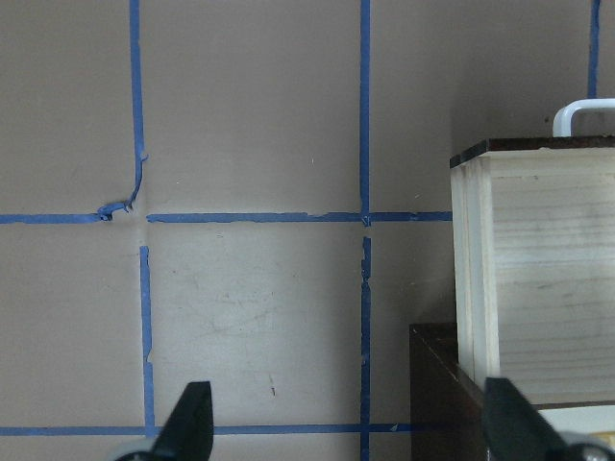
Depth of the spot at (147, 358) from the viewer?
0.484 metres
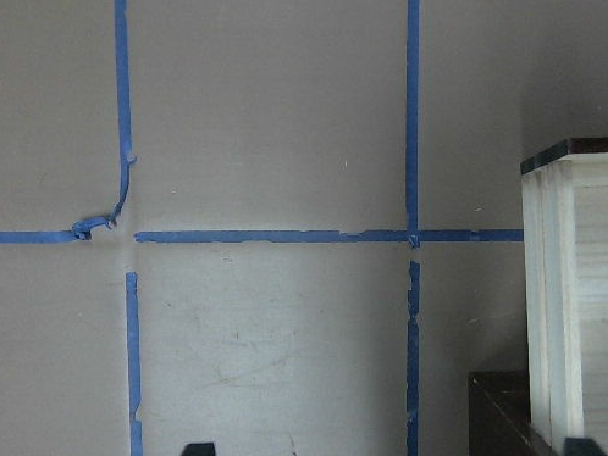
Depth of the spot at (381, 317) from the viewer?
0.475 metres
